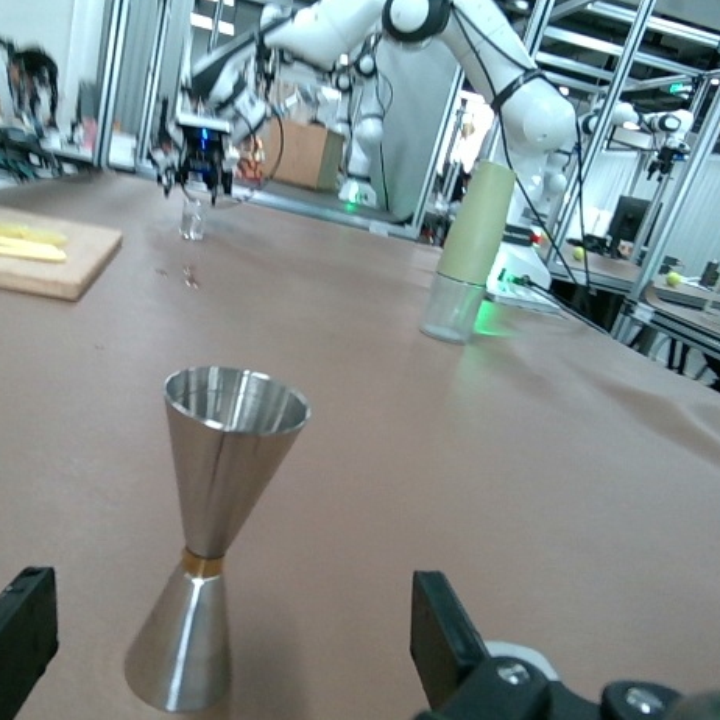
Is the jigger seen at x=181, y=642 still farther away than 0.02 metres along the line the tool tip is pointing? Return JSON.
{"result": true}
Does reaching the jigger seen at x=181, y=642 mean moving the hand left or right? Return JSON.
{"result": "left"}
